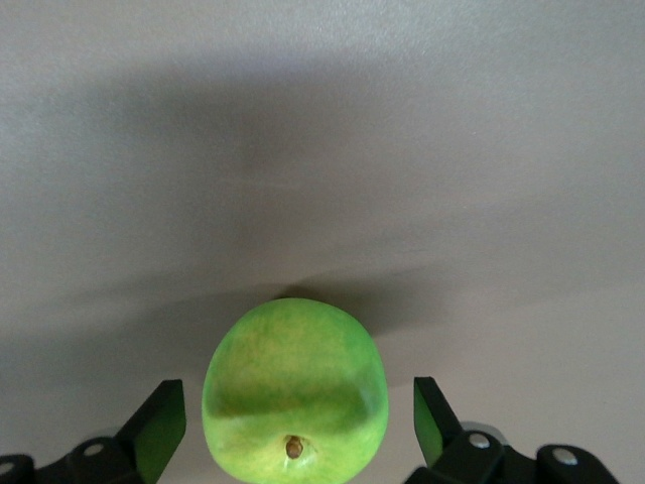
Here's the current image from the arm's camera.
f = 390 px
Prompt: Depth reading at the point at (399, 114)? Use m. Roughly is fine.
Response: ~0.16 meters.

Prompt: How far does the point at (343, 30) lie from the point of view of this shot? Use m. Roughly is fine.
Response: ~0.15 meters.

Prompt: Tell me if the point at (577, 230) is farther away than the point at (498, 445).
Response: Yes.

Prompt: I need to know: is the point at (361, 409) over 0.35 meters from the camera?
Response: No.

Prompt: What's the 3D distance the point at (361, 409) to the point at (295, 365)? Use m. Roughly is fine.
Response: ~0.03 meters.

